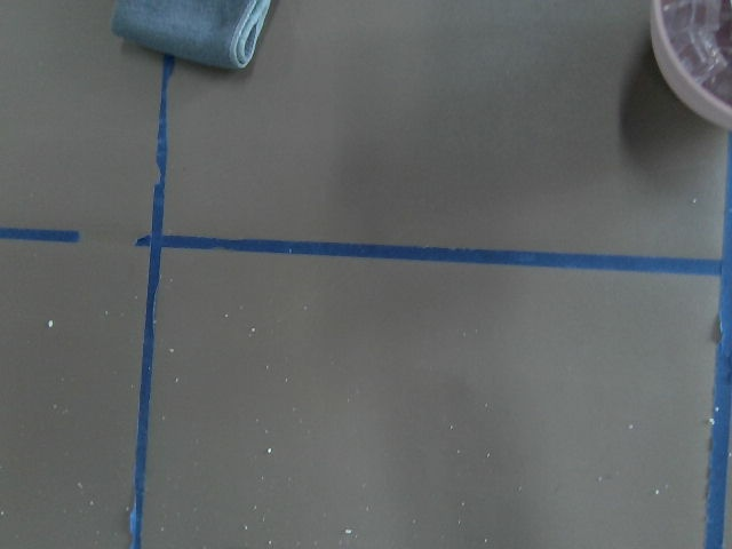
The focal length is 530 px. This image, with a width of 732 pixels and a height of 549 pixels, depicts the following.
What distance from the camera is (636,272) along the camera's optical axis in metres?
0.336

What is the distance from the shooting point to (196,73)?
412mm

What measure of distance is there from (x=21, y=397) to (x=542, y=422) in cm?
42.0

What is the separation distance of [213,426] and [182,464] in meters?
0.041

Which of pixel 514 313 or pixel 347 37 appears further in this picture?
pixel 347 37

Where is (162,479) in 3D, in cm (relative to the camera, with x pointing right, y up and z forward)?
(-16.0, -16.2, 41.3)

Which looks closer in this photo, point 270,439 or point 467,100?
point 467,100

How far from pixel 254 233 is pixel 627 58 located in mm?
281

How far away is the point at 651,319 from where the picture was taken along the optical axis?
1.093 feet

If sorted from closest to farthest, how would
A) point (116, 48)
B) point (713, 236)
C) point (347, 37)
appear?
point (713, 236) < point (347, 37) < point (116, 48)

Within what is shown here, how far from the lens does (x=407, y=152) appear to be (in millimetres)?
372

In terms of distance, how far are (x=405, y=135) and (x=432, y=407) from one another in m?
0.191

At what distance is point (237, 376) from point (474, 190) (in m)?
0.221

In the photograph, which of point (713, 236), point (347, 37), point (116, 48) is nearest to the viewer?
point (713, 236)

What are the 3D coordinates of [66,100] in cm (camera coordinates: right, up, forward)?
(-25.1, 14.4, 44.1)

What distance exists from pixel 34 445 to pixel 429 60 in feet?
1.449

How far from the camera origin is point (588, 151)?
34.4cm

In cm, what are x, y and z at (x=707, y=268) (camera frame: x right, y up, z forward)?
(21.0, 0.3, 32.6)

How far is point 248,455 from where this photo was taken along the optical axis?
0.396 meters

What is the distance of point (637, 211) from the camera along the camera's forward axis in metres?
0.336

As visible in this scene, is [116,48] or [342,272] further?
[116,48]

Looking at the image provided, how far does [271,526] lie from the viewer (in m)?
0.390

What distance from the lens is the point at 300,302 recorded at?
0.389m
